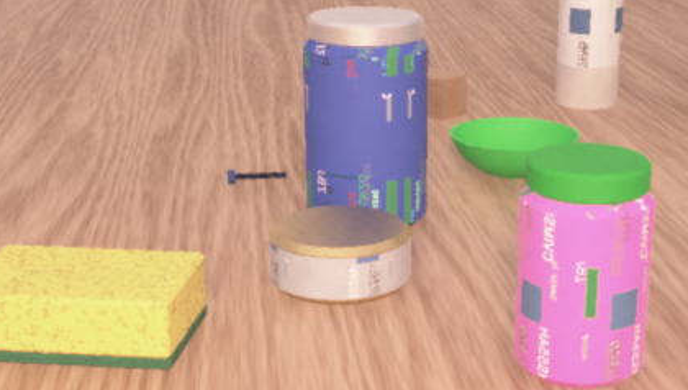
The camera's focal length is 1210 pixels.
### If I'm looking through this camera, how far away is the bowl @ (506, 138)? Use cm.
98.2

### How far is pixel (344, 158) from me, looking through this camera? Use cm.
79.0

### How far away does pixel (592, 330) sit from the point where this was shot? Use cm.
57.2

### Estimate how far from the lens pixel (500, 12) is. Use cm.
167.1

### Depth estimate for pixel (546, 64), please. Use cm.
133.4

### How far does the bowl @ (506, 138) sit from pixel (500, 12)? Use cm.
72.4

### Now determine: pixel (561, 200) or pixel (230, 69), which is farther from the camera?
pixel (230, 69)

